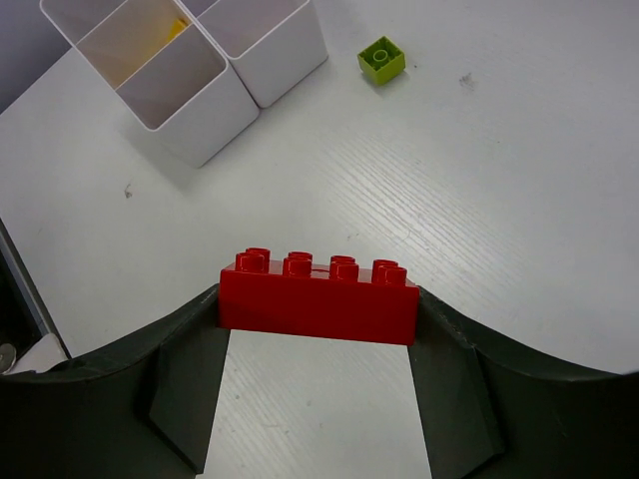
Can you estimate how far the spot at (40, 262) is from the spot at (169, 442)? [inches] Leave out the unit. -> 16.8
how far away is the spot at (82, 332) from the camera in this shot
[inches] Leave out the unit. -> 14.7
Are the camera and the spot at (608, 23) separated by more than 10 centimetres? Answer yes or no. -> yes
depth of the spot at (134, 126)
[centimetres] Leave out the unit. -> 45.2
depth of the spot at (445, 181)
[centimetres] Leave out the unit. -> 32.4
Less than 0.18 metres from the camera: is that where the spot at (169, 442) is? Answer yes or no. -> yes
